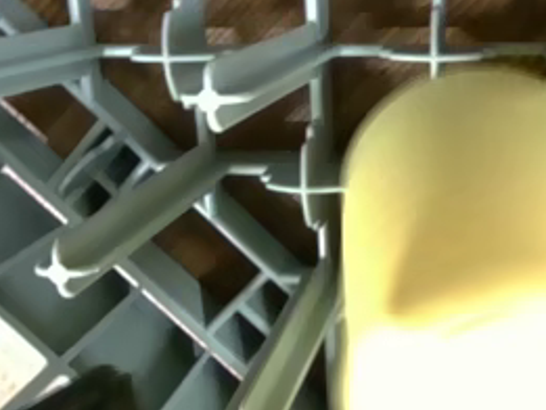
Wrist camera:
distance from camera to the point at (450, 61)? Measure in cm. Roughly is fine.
approximately 19 cm
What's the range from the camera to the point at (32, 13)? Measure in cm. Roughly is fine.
approximately 23 cm
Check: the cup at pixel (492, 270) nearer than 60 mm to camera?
nope
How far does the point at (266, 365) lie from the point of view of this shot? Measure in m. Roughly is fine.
approximately 0.17 m
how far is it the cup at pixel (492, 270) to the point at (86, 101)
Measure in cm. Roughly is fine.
approximately 16 cm
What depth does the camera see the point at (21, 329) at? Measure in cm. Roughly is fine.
approximately 20 cm
